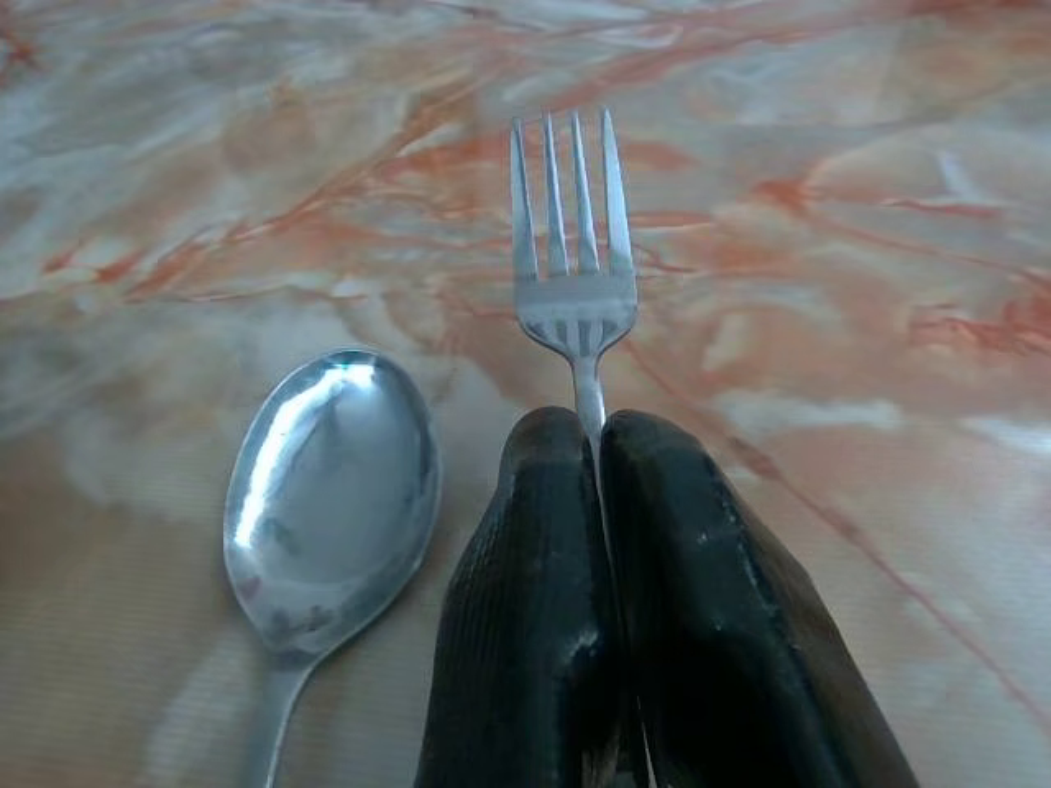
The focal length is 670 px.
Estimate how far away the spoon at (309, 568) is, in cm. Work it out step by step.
Actual size ≈ 7.8 cm
Endpoints: (254, 736), (380, 357)
Size in pixels = sqrt((380 - 254)^2 + (736 - 357)^2) = 399 px
Depth = focal length * actual size / size in pixels = 670 * 7.8 / 399 = 13.1 cm
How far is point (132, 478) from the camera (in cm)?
14.6
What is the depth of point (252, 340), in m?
0.177
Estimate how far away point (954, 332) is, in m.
0.152
